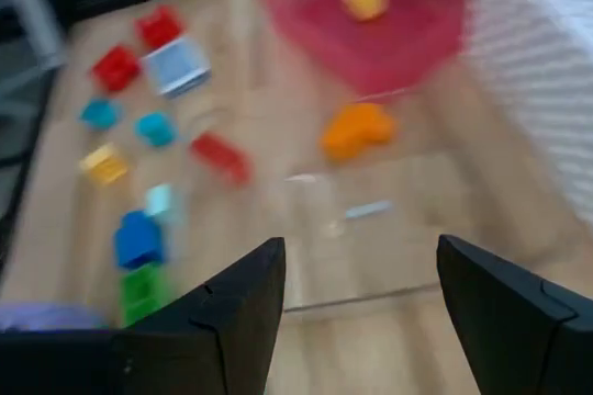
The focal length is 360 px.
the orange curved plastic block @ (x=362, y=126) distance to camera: 36.1 cm
